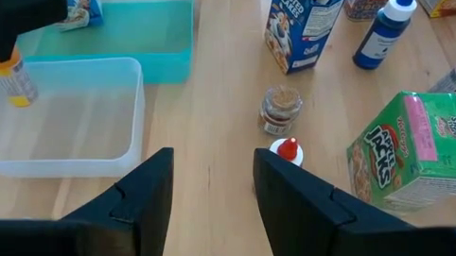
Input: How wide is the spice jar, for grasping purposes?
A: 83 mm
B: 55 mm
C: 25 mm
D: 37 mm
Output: D
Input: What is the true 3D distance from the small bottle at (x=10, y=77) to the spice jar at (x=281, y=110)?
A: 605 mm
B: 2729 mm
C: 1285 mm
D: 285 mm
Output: D
